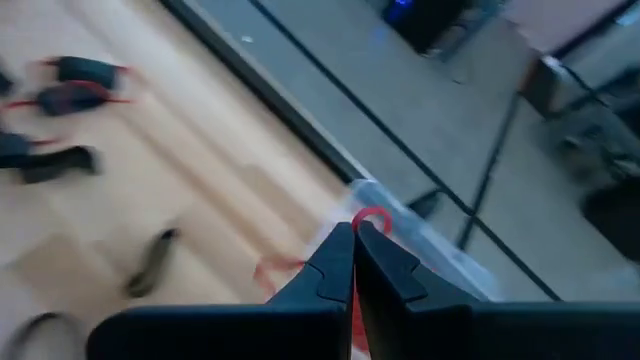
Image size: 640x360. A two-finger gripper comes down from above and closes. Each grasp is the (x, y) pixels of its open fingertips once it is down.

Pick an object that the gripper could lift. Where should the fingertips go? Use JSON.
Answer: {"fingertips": [[167, 221], [169, 256]]}

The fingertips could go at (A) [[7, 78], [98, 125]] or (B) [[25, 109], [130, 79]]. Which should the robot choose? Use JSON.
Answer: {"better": "B", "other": "slips"}

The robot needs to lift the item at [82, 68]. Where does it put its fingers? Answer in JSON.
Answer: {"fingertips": [[30, 113], [123, 71]]}

